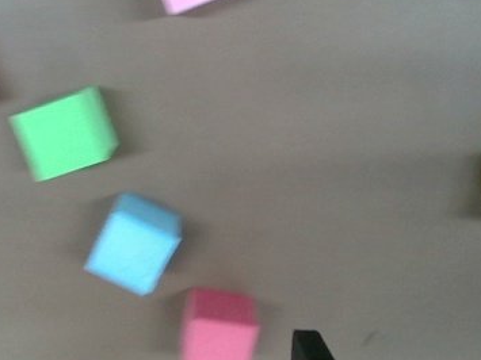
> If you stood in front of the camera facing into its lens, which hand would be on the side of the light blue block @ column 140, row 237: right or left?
right
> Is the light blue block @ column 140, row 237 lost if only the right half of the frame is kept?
yes
